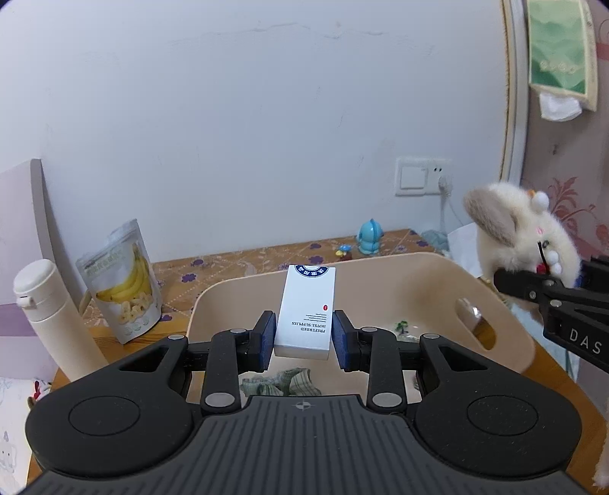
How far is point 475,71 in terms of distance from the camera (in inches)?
20.35

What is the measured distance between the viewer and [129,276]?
349 millimetres

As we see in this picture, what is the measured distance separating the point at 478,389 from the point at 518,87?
2.881 ft

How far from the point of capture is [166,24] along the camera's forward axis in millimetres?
346

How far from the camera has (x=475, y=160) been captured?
0.638 m

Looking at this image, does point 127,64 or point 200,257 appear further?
point 200,257

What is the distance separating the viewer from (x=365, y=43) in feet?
1.475

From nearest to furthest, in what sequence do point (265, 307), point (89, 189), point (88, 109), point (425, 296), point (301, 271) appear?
1. point (301, 271)
2. point (265, 307)
3. point (425, 296)
4. point (88, 109)
5. point (89, 189)

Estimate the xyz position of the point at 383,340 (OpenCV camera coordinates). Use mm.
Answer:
(29, 32, 96)

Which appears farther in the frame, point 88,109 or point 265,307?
point 88,109

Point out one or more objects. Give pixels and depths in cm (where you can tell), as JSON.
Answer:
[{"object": "white box", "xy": [306, 312], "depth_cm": 14.3}, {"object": "beige basket", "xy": [437, 292], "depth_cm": 33.0}, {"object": "banana-chip pouch", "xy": [122, 282], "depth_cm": 33.9}, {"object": "green checked cloth", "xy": [282, 383], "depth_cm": 24.9}, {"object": "blue figurine", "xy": [369, 236], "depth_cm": 54.2}, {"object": "white bottle", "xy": [53, 316]}]

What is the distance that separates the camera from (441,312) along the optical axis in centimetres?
32.9

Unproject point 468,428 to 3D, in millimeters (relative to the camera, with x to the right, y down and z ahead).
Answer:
(36, 39, 45)

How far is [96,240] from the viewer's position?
1.624ft

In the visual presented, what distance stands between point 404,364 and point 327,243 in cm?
52.0

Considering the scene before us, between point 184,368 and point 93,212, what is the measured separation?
56.5 centimetres

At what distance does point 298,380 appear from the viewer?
24.6cm

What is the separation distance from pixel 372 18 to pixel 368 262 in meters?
0.499
